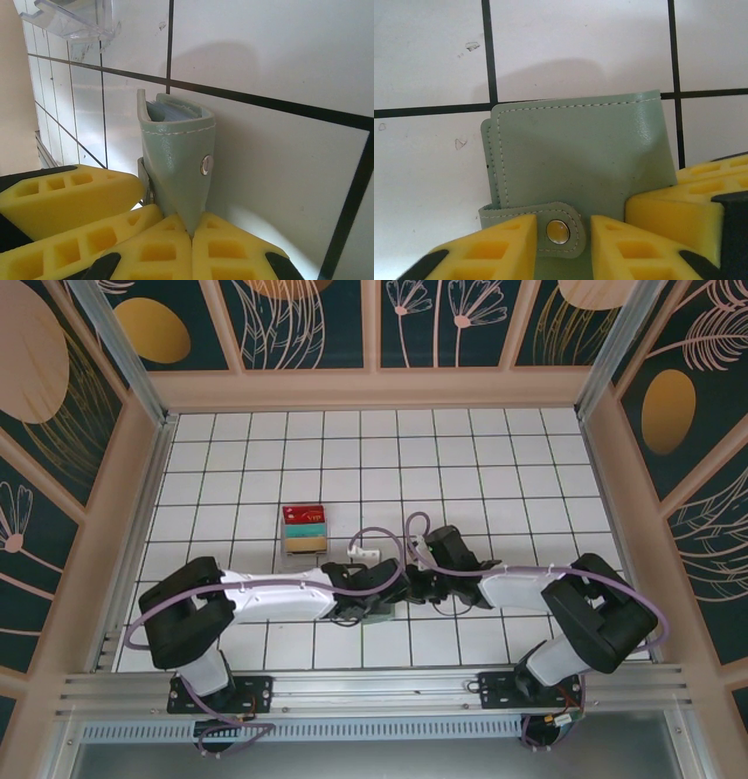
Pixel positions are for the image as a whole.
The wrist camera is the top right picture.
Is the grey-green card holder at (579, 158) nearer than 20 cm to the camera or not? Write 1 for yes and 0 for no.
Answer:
1
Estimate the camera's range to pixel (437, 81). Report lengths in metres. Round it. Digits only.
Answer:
0.11
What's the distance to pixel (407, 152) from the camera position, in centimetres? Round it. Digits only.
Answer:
11
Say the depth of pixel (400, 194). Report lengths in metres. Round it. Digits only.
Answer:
0.11
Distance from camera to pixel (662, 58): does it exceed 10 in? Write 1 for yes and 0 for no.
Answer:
0
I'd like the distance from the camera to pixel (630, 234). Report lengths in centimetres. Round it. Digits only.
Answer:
7
